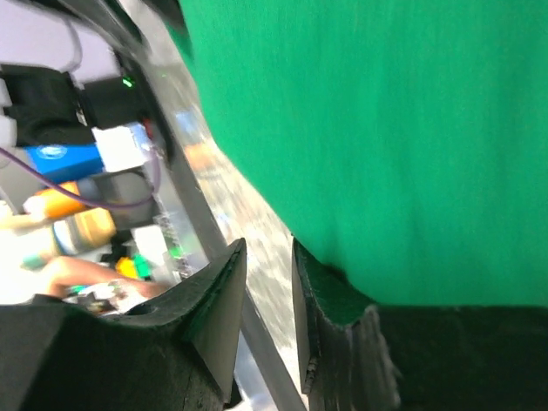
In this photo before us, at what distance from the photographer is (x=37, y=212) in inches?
100.86

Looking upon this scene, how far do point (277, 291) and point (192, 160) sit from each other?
16.5cm

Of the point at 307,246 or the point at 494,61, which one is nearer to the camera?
the point at 494,61

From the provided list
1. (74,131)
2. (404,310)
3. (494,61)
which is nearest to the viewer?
(404,310)

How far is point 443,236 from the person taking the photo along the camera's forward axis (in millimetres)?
86

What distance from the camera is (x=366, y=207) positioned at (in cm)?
10.8

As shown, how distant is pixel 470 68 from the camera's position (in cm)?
6.5

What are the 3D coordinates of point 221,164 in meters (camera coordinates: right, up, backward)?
(-0.038, 0.030, -0.247)

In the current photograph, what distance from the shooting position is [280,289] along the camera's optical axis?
229 mm

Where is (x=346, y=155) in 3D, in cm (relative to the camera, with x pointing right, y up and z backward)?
(2.3, 1.6, -10.8)

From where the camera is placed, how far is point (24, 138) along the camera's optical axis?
0.374 meters

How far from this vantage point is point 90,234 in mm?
2557

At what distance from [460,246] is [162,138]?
1.230 ft

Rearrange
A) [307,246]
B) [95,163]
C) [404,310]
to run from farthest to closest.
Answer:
1. [95,163]
2. [307,246]
3. [404,310]

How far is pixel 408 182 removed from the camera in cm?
9.0

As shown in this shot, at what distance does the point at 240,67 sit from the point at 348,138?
2.05 inches

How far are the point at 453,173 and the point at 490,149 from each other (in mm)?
11

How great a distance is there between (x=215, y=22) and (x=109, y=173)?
2629mm

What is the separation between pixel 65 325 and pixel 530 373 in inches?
1.71

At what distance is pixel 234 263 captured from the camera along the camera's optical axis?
0.115 meters

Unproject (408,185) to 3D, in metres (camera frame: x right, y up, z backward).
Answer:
(0.036, 0.005, -0.091)

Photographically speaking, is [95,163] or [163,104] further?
[95,163]

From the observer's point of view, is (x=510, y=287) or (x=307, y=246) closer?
(x=510, y=287)
